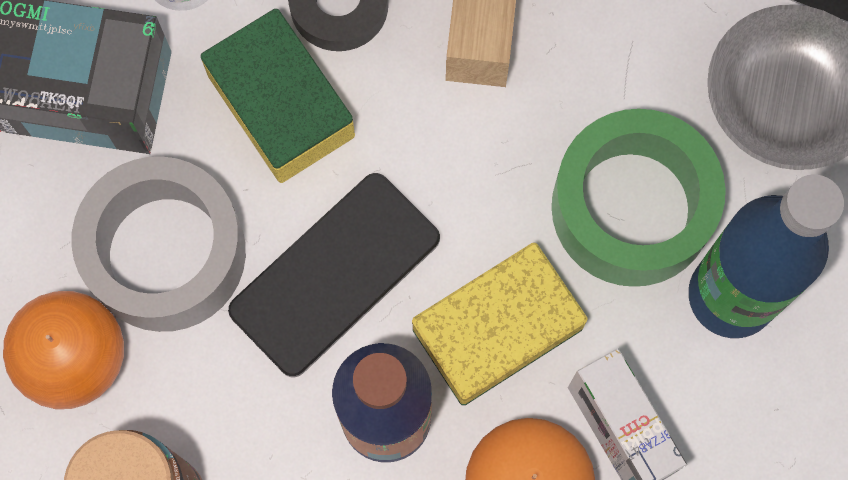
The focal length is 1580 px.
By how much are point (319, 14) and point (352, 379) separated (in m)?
0.297

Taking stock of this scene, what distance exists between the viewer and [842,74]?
42.88 inches

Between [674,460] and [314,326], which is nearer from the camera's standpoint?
[674,460]

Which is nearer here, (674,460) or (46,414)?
(674,460)

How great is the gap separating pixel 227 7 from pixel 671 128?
32.1 cm

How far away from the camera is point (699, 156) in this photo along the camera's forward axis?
1033 mm

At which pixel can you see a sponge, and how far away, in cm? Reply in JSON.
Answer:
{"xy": [278, 95], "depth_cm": 105.2}

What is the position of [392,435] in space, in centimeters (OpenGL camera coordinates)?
(-1.8, -11.4, -92.2)

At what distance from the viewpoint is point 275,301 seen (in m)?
1.051

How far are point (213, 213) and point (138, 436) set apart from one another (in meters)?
0.184

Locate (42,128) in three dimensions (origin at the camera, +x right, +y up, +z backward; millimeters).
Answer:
(-256, 75, -1063)

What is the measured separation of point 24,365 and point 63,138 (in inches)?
6.89

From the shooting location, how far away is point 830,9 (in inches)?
63.66

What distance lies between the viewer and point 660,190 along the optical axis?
1078mm

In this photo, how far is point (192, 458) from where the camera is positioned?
1.033 metres

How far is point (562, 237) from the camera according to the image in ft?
3.462

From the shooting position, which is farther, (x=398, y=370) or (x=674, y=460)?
(x=674, y=460)

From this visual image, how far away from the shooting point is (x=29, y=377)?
38.77 inches
